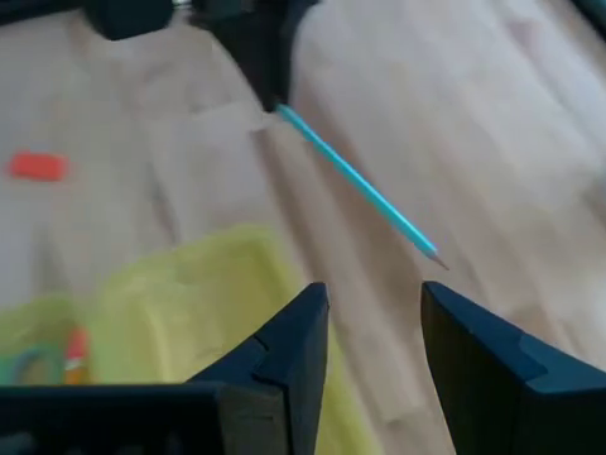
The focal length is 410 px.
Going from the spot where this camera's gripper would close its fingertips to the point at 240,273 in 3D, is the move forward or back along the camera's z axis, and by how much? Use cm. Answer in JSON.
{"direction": "forward", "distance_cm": 24.3}

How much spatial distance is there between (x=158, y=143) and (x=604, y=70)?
0.48 metres

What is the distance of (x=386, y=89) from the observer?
42.3cm

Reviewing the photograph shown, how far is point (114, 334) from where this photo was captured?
0.32m

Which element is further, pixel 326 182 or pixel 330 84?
pixel 330 84

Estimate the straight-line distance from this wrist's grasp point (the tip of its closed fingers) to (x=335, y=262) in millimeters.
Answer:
245

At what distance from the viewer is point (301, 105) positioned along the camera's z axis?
418mm

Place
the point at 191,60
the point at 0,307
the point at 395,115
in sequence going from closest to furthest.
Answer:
the point at 0,307
the point at 395,115
the point at 191,60

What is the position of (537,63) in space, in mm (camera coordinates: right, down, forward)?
(261, -182, 432)

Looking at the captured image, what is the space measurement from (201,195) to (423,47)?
0.948ft

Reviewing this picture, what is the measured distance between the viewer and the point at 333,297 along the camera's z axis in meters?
0.34

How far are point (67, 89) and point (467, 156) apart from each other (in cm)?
40.6

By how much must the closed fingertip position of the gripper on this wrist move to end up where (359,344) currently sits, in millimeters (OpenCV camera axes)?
(24, 74, 217)

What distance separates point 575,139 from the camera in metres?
0.39

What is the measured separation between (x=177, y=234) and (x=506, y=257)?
290 mm

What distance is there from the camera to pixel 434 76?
0.43 meters

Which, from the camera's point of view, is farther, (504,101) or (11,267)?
(504,101)

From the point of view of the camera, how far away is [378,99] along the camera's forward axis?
41.8cm

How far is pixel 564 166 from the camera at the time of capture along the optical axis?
38.1 centimetres

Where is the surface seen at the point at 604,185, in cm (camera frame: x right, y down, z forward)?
(29.4, -4.1, 37.2)

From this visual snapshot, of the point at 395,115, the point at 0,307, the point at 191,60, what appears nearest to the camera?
the point at 0,307

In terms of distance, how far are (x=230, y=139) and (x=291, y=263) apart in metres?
0.14

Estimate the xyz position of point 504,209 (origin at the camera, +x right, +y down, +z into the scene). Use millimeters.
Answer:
(188, -17, 366)

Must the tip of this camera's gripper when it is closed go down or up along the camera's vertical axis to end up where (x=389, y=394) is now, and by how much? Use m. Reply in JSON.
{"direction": "down", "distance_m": 0.110}

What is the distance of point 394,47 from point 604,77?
236 millimetres

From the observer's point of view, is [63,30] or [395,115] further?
[63,30]

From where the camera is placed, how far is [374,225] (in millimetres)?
364
